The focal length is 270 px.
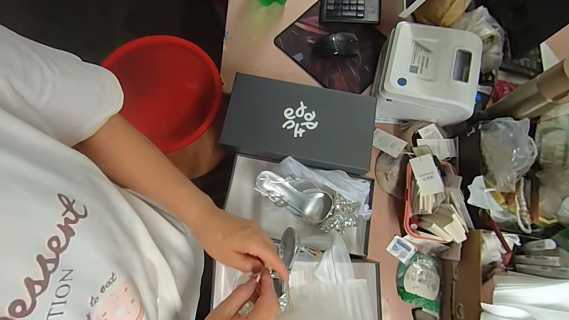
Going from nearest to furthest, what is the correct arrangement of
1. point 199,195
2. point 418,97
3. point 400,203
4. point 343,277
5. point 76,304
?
point 76,304
point 199,195
point 343,277
point 418,97
point 400,203

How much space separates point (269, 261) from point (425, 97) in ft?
1.412

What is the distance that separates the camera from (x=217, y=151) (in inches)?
27.80

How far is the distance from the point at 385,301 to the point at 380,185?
23.7 cm

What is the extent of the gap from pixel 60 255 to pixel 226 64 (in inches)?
22.47

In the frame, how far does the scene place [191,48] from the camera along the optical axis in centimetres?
66.5

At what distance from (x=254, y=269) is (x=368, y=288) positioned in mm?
249

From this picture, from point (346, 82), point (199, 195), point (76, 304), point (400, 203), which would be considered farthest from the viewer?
point (346, 82)

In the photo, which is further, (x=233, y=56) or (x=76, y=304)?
(x=233, y=56)

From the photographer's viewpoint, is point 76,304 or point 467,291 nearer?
point 76,304

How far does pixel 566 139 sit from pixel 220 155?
0.715 metres

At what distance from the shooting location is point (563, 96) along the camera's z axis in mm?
444

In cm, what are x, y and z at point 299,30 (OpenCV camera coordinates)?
(4.0, -33.8, 70.7)

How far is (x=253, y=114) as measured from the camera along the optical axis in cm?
53.8

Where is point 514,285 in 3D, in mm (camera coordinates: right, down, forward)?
(352, 193, 414)

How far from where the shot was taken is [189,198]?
0.363m

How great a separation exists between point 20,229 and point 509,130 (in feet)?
2.305

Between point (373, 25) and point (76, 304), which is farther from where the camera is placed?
point (373, 25)

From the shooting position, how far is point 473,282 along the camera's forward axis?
478 millimetres

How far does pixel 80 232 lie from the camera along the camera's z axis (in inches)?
8.37

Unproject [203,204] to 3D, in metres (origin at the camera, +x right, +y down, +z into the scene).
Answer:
(-0.110, 0.060, 0.366)

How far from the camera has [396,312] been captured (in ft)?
1.769

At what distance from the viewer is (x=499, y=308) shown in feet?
1.374
